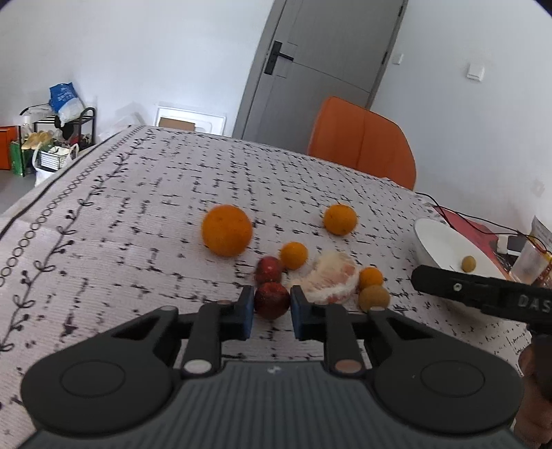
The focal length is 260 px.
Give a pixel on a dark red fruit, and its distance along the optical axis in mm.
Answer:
(272, 300), 134 mm

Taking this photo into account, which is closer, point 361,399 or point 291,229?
point 361,399

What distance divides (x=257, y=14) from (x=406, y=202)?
1478mm

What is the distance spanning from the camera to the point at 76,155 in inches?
44.80

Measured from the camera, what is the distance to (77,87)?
1.157 meters

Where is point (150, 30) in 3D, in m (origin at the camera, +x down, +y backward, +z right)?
(-1.238, -1.090, -0.763)

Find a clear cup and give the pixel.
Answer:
[528, 262]

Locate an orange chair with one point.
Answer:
(362, 141)

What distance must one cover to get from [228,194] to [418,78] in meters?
1.512

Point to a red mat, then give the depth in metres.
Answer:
(465,224), 0.591 metres

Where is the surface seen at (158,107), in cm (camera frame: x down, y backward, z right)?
(-79.9, -140.8, -74.3)

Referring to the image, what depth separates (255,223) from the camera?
0.836 feet

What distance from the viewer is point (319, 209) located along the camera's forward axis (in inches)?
12.66

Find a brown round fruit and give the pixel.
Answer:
[374, 297]

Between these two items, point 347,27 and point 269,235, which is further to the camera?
point 347,27

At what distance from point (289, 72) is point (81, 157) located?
1.509 meters

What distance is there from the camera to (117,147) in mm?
314

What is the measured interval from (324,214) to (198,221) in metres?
0.159

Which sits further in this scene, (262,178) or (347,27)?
(347,27)

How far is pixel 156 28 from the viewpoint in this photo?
3.573ft

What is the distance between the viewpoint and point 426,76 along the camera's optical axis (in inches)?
42.33

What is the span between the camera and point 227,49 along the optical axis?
1278 millimetres
